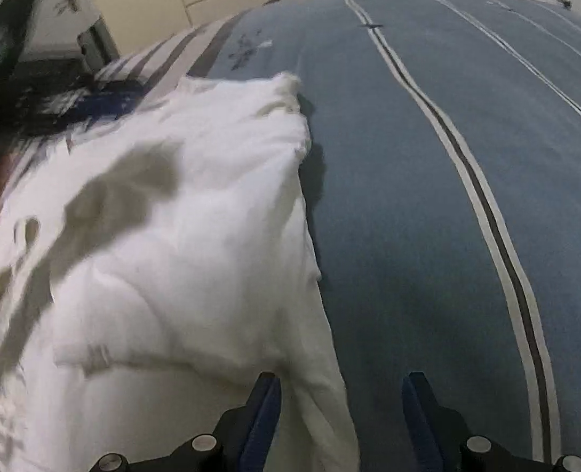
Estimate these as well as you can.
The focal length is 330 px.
Q: Camera-to-bedspread seen at (446, 192) range, in cm? Answer in a sentence.
A: The z-distance from the camera to the bedspread seen at (446, 192) is 18.4 cm.
Q: Give the depth of the surface at (361, 278) relative to the camera. [cm] Answer in a sentence.
A: The surface at (361, 278) appears at a camera distance of 16.2 cm.
Q: Which one's nearer, the surface at (479, 130) or the surface at (368, 417)? Answer in a sentence.
A: Measured from the camera, the closer of the surface at (479, 130) and the surface at (368, 417) is the surface at (368, 417).
Q: Let me know the depth of the surface at (345, 45). [cm] Answer in a sentence.
A: From the viewpoint of this photo, the surface at (345, 45) is 37.6 cm away.
